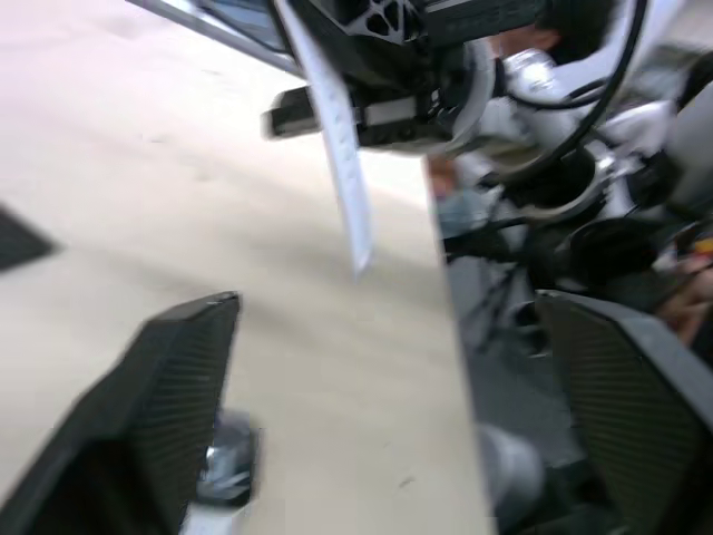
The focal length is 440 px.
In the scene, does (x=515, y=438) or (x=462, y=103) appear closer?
(x=462, y=103)

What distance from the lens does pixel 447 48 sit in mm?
169

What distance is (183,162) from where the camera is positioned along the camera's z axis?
13.38 inches

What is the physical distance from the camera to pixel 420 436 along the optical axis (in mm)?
226

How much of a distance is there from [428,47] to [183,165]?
0.763ft

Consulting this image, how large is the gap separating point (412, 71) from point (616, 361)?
5.42 inches

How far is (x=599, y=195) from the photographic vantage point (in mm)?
293

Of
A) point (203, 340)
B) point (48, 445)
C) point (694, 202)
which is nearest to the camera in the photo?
point (48, 445)

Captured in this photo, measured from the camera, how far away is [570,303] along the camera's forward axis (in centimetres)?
8.7

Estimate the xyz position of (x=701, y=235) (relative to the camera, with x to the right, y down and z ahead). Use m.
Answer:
(0.216, -0.020, 0.266)

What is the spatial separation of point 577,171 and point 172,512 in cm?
30.3

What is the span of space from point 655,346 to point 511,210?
0.272 meters

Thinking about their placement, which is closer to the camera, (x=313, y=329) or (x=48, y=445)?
(x=48, y=445)

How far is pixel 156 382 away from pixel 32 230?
22.0cm

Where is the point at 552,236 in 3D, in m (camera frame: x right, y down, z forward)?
(0.145, -0.023, 0.315)

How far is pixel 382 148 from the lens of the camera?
198mm

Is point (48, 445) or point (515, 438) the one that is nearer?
point (48, 445)

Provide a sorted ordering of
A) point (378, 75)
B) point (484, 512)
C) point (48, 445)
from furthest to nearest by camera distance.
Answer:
point (484, 512) > point (378, 75) > point (48, 445)

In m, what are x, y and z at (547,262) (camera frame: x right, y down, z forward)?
(0.146, -0.004, 0.323)

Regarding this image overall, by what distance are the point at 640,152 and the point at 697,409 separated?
1.022 feet

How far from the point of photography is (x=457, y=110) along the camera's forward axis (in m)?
0.187

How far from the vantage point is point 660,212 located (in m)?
0.283

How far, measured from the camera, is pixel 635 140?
0.309 meters
